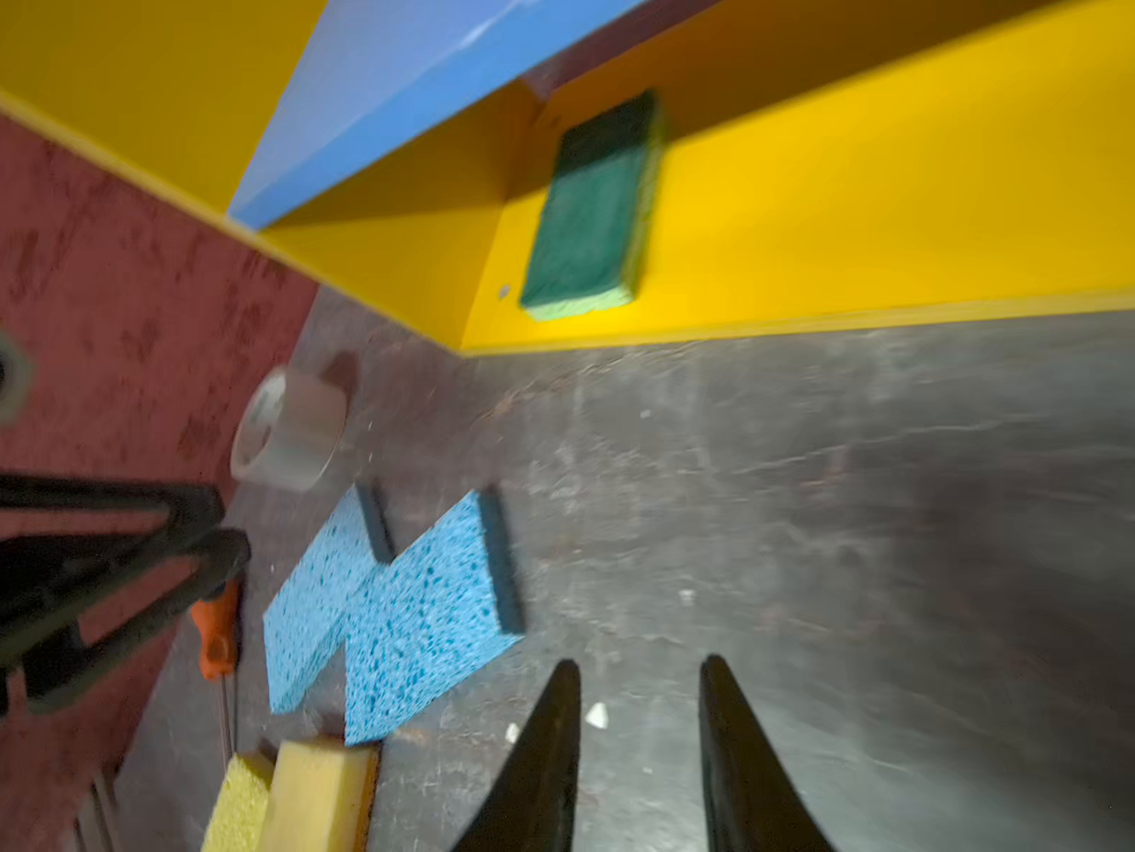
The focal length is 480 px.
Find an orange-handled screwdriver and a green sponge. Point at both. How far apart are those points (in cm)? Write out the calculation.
Orange-handled screwdriver: pixel (222, 628), depth ≈ 38.1 cm
Green sponge: pixel (595, 217), depth ≈ 25.0 cm
Gap across the image ≈ 40.1 cm
Depth gap = 38.1 − 25.0 = 13.1 cm
Straight-line distance = √(gap across the image² + depth gap²) = √(40.1² + 13.1²) = 42.2 cm
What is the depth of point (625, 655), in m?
0.194
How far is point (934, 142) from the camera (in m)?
0.174
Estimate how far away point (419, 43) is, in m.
0.138
